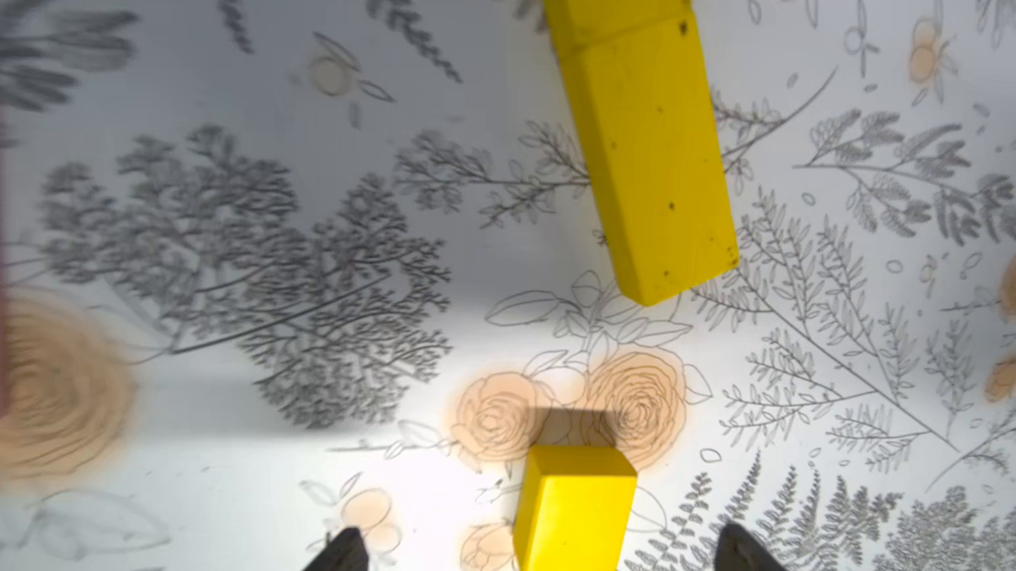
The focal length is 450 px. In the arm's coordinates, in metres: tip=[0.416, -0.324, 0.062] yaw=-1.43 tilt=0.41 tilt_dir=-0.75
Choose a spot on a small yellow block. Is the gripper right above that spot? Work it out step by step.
Small yellow block: pixel (579, 482)
Spot straight below the gripper: (494, 454)
Gap right in the picture ~ 0.020 m
Gap up in the picture ~ -0.004 m
Picture right, in the arm's axes = (cos(yaw), sin(yaw)) = (cos(-1.43), sin(-1.43)) = (0.140, -0.990)
Picture up, in the arm's axes = (-sin(yaw), cos(yaw)) = (0.990, 0.140)
Move = gap right * picture right + gap up * picture up = 0.020 * (0.140, -0.990) + (-0.004) * (0.990, 0.140) = (-0.001, -0.020) m
New position = tip + move = (0.416, -0.324) + (-0.001, -0.020) = (0.415, -0.344) m
Length of the move = sqrt((-0.001)**2 + (-0.020)**2) = 0.02002 m
Lined up (within 0.02 m)? 0.02002 >= 0.02, so no
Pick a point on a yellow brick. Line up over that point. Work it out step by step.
Yellow brick: pixel (636, 85)
Spot straight below the gripper: (494, 454)
Gap right in the picture ~ 0.030 m
Gap up in the picture ~ 0.091 m
Picture right, in the arm's axes = (cos(yaw), sin(yaw)) = (cos(-1.43), sin(-1.43)) = (0.140, -0.990)
Picture up, in the arm's axes = (-sin(yaw), cos(yaw)) = (0.990, 0.140)
Move = gap right * picture right + gap up * picture up = 0.030 * (0.140, -0.990) + 0.091 * (0.990, 0.140) = (0.094, -0.017) m
New position = tip + move = (0.416, -0.324) + (0.094, -0.017) = (0.510, -0.341) m
Length of the move = sqrt(0.094**2 + (-0.017)**2) = 0.096 m
Lined up before moving (within 0.02 m)? 0.096 >= 0.02, so no
